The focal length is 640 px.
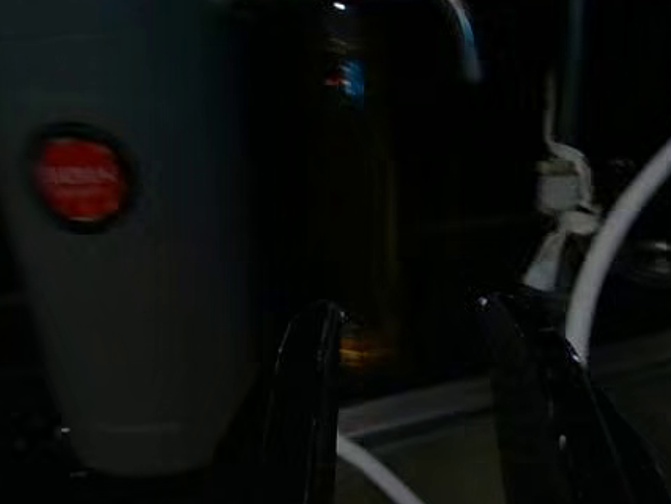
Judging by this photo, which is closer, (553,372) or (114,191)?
(553,372)

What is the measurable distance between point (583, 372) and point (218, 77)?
0.229 meters

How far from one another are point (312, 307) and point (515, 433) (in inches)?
1.41

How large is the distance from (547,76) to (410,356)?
0.209 metres

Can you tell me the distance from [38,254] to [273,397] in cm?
23.9

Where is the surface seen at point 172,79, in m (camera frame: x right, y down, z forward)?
(-0.067, -0.071, 0.262)

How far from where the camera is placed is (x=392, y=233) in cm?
39.0

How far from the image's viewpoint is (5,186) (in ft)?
0.904

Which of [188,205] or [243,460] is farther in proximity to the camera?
[188,205]

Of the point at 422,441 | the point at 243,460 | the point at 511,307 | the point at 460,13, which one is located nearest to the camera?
the point at 243,460

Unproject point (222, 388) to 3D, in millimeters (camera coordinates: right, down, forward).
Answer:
(-55, 67, 318)

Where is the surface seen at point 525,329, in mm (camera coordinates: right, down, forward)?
(28, 11, 93)

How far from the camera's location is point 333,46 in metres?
0.349

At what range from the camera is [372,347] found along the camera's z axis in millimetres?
409

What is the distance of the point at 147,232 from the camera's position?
271 millimetres

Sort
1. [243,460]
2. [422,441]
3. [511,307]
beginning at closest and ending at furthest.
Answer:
1. [243,460]
2. [511,307]
3. [422,441]

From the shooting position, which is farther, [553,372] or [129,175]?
[129,175]

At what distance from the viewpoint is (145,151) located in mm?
265

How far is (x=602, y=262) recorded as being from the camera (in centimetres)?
31.0

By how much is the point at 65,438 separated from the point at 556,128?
0.349 meters

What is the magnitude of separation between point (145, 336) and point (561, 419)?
9.56 inches

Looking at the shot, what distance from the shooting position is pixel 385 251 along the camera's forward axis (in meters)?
0.389

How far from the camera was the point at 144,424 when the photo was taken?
30.8 cm
